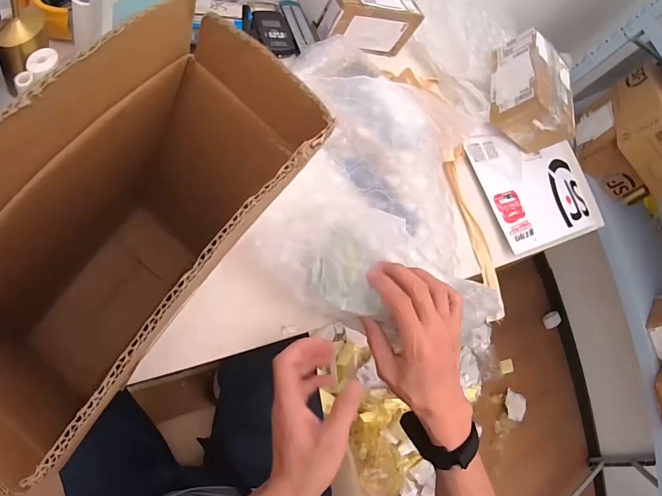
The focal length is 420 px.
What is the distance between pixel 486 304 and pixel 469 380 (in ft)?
2.733

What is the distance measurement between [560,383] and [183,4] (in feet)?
5.950

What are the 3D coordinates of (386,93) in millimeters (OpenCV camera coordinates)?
(75, -207, 528)

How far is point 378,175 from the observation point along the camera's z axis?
523 millimetres

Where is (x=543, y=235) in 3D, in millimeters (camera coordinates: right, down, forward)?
(360, -26, 642)

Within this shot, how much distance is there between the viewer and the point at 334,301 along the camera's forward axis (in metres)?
0.386

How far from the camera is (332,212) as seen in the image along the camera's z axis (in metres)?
0.435

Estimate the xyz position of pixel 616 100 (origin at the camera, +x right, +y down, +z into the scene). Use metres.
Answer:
(0.747, -0.396, 0.852)

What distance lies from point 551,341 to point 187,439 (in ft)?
5.058

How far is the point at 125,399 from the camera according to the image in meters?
0.593

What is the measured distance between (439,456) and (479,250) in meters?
0.311

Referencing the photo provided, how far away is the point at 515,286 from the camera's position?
1.628m

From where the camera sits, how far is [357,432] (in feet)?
3.670

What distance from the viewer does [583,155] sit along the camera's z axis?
36.63 inches

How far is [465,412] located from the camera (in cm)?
40.4

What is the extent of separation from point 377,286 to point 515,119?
1.378 feet

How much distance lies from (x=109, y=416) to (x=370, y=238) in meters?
0.485

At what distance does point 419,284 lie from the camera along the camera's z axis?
40.8cm
